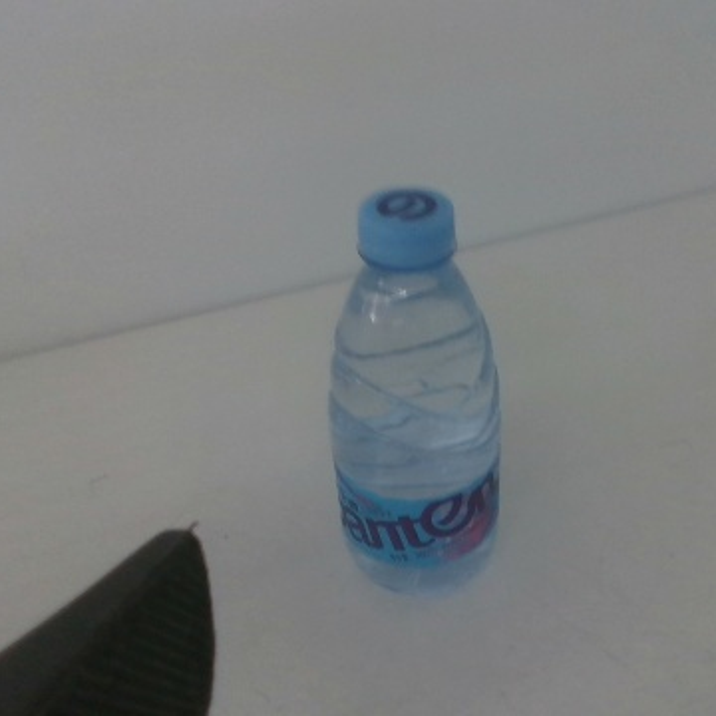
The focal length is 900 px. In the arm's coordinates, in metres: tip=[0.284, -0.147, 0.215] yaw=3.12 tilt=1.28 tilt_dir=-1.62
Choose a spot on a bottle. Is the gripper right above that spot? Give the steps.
Bottle: at (412, 406)
Spot straight below the gripper: below the image
Offset right in the image ≈ -0.011 m
Offset up in the image ≈ 0.162 m
Image right, in the arm's axes = (cos(yaw), sin(yaw)) = (cos(3.12), sin(3.12)) = (-1.000, 0.022)
Image up, in the arm's axes = (-sin(yaw), cos(yaw)) = (-0.022, -1.000)
Move = offset right · image right + offset up · image up = -0.011 · (-1.000, 0.022) + 0.162 · (-0.022, -1.000) = (0.007, -0.162) m
New position = tip + move = (0.284, -0.147) + (0.007, -0.162) = (0.291, -0.309) m
Length of the move = √(0.007² + (-0.162)²) = 0.162 m
Lined up (within 0.02 m)? 0.162 ≥ 0.02, so no
